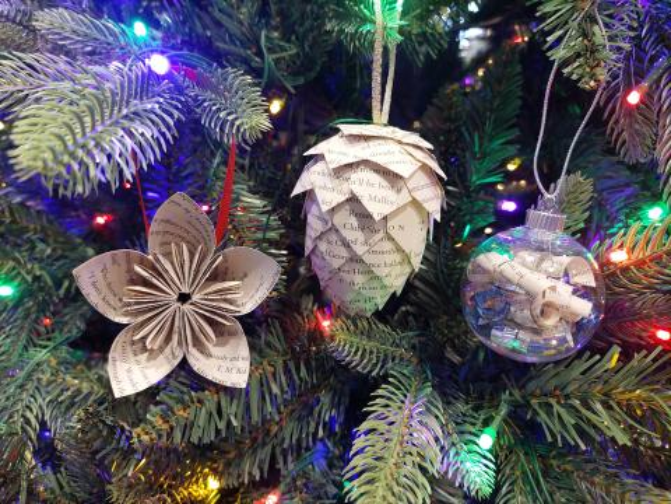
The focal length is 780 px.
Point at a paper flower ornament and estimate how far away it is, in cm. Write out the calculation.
Position in the image: (178, 300)
Endpoints: (108, 368), (245, 247)
Apparent span = √((245 - 108)² + (368 - 247)²) = 183 px
Actual span ≈ 10.0 cm
Distance = focal length · actual span / apparent span = 780 · 10.0 / 183 = 42.6 cm
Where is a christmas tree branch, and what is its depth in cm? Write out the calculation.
Position in the image: (371, 346)
Endpoints: (330, 336), (415, 357)
Apparent span = √((415 - 330)² + (357 - 336)²) = 88 px
Actual span ≈ 4.9 cm
Distance = focal length · actual span / apparent span = 780 · 4.9 / 88 = 43.4 cm
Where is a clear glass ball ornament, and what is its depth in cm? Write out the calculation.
Position in the image: (533, 291)
Endpoints: (516, 228), (552, 360)
Apparent span = √((552 - 516)² + (360 - 228)²) = 137 px
Actual span ≈ 7.1 cm
Distance = focal length · actual span / apparent span = 780 · 7.1 / 137 = 40.4 cm
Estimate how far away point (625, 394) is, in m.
0.400
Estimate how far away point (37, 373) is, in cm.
44.5
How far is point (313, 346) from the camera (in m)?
0.449
